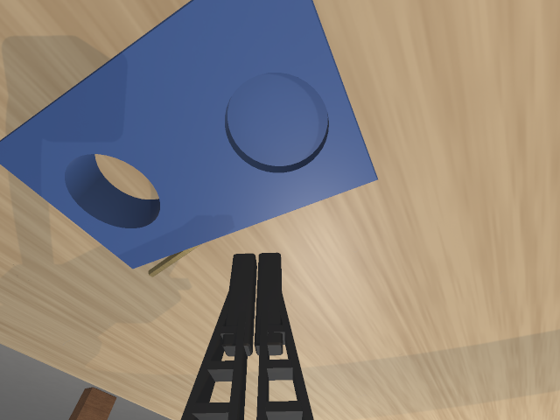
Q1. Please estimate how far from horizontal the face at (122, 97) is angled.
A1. 0°

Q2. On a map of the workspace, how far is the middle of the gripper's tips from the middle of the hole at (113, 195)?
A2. 7.8 centimeters

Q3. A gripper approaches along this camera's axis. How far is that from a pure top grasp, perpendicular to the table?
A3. 40°

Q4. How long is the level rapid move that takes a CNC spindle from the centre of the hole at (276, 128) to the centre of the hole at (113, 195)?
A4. 9.0 centimeters

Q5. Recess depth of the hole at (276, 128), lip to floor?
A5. 0.6 centimeters

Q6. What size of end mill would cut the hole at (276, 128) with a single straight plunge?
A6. 4.2 centimeters

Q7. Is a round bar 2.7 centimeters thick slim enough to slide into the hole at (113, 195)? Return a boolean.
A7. true

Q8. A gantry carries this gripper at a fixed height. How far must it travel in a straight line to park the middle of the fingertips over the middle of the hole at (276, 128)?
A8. 3.4 centimeters

